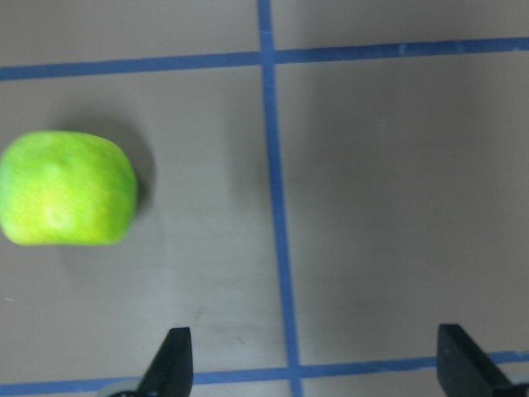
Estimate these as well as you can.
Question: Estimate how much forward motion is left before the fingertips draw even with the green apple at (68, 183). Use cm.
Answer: About 7.5 cm.

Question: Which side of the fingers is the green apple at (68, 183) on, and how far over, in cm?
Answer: 13.4 cm left.

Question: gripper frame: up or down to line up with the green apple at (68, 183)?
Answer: Up.

